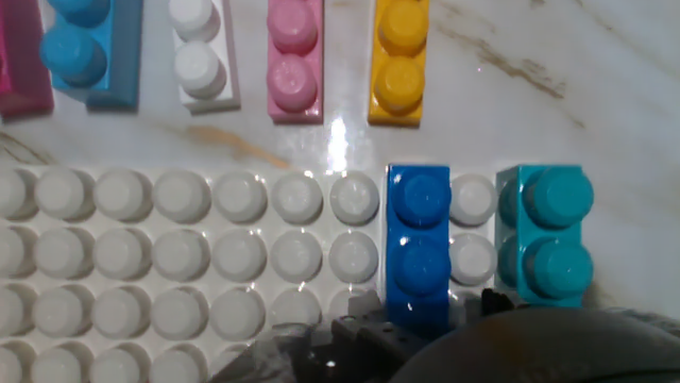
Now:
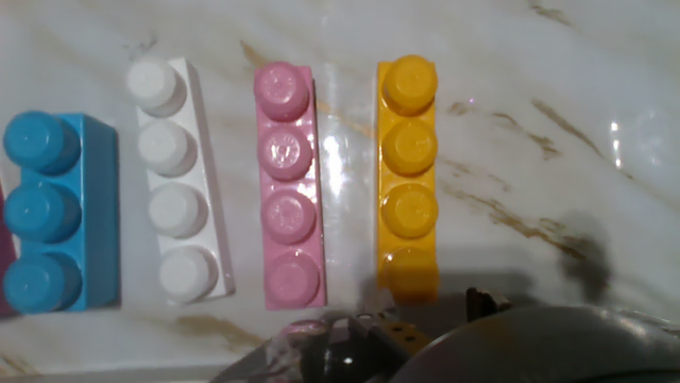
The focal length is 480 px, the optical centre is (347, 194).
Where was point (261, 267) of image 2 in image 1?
[266, 88]
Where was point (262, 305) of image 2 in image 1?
[265, 122]
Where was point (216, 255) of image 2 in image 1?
[225, 62]
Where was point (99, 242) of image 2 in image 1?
[124, 41]
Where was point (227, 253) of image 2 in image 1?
[235, 70]
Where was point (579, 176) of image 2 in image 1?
[562, 24]
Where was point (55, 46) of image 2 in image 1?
out of view
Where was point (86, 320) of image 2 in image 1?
[107, 123]
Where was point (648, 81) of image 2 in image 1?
out of view
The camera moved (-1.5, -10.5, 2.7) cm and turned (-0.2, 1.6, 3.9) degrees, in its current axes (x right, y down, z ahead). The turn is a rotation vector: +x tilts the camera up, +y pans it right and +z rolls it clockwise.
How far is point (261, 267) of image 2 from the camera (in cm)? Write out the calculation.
Same point in image 1: (266, 88)
Lens distortion: small
Corrected for the turn = (266, 88) rotated by (0.2, -1.6, -3.9) degrees = (245, 92)
Parallax in y = 92 - 267 = -175 px
Pixels from centre = 92 - 194 = -102 px
Depth = (focal length · move down - pixels from centre · move ahead) / parallax = (480 · (-10.5) - (-102) · 2.7) / (-175) = (-5040 - (-275.4)) / (-175) = -4764.6 / (-175) = 27.2 cm
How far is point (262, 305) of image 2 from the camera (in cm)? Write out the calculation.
Same point in image 1: (265, 122)
Lens distortion: small
Corrected for the turn = (265, 122) rotated by (0.2, -1.6, -3.9) degrees = (246, 126)
Parallax in y = 126 - 305 = -179 px
Pixels from centre = 126 - 194 = -68 px
Depth = (focal length · move down - pixels from centre · move ahead) / parallax = (480 · (-10.5) - (-68) · 2.7) / (-179) = (-5040 - (-183.6)) / (-179) = -4856.4 / (-179) = 27.1 cm
